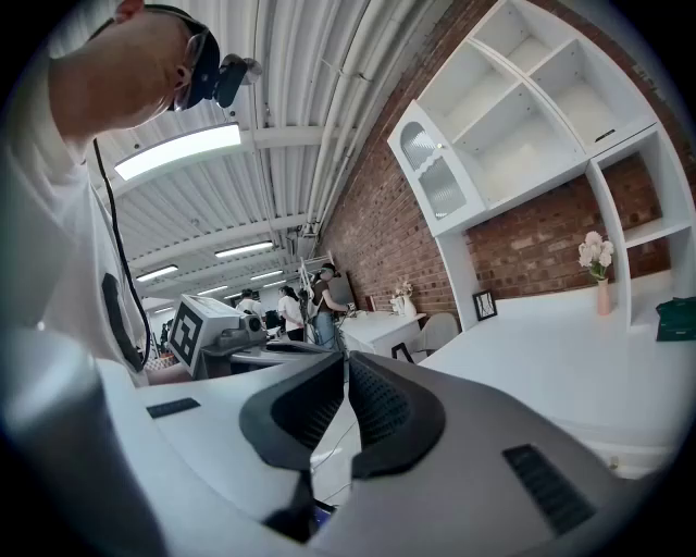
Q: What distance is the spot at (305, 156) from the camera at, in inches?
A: about 72.7 inches
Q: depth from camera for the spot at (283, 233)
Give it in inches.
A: about 145.5 inches
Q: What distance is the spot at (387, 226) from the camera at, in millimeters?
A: about 1567 millimeters
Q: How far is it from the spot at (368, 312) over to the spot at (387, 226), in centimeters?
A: about 125.1 centimeters
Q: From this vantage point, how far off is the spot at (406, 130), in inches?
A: about 26.5 inches
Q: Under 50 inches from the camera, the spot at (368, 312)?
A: no
